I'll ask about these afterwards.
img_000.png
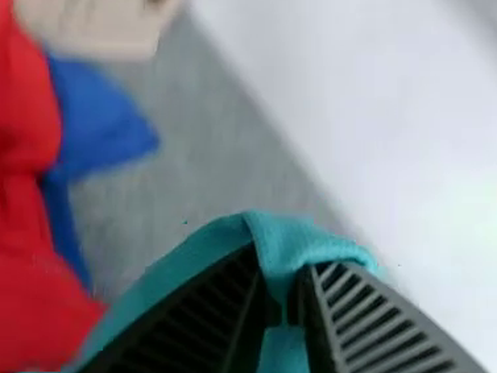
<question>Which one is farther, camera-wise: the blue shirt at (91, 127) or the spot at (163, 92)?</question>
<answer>the spot at (163, 92)</answer>
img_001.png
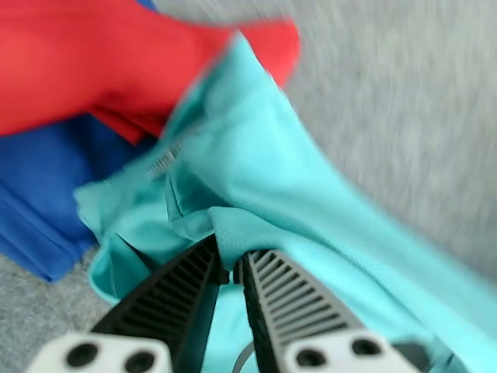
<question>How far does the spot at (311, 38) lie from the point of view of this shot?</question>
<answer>222 millimetres</answer>
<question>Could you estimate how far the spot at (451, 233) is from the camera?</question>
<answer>222 millimetres</answer>
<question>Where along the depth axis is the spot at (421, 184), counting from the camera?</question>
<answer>224 millimetres</answer>
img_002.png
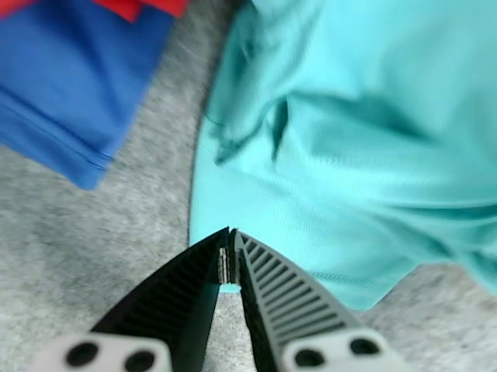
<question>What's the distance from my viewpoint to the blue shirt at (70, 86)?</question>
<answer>146 millimetres</answer>
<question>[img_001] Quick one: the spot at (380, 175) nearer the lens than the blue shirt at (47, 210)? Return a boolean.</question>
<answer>false</answer>
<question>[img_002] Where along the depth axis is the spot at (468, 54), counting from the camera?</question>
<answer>137 millimetres</answer>
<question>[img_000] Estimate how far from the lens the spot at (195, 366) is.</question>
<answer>95 millimetres</answer>
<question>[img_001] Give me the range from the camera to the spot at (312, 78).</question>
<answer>220 millimetres</answer>
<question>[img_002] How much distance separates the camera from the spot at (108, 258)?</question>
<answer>192 millimetres</answer>
